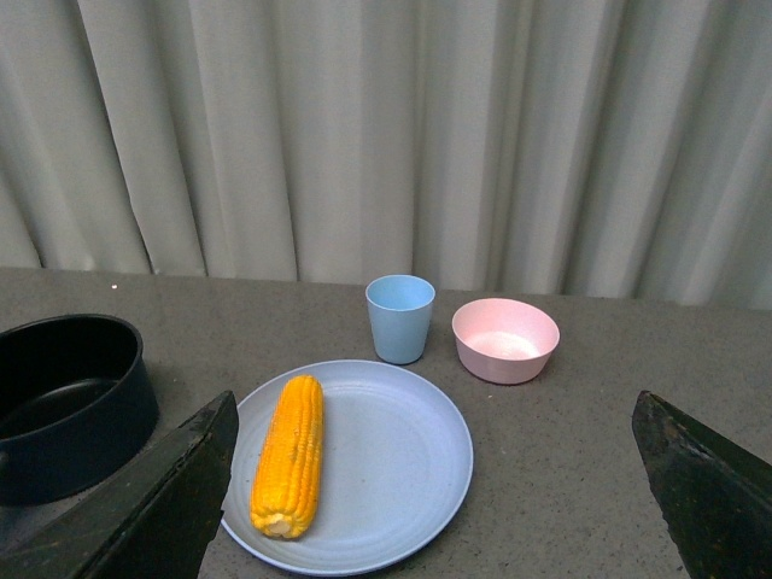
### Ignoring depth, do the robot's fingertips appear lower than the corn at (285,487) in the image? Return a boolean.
False.

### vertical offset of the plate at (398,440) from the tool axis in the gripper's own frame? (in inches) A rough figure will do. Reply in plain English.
The TCP, moving up or down in the end effector's frame to center on the plate at (398,440), needs to go 11 inches down.

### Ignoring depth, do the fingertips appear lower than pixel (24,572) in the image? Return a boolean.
False.

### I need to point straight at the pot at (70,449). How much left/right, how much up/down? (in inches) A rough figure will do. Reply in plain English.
The lateral and vertical move bringing the gripper in line with the pot at (70,449) is 10 inches left and 9 inches down.

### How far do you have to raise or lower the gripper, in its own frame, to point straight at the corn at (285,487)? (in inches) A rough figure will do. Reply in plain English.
Measured in the wrist cam image, the corn at (285,487)'s vertical distance from the end effector's aim line is 9 inches down.

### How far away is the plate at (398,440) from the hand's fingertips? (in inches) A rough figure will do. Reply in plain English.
The gap between the jaw tips and the plate at (398,440) is about 15 inches.

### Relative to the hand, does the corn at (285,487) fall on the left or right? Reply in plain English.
The corn at (285,487) lies to the gripper's left.

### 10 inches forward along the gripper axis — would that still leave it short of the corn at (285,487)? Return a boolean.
False

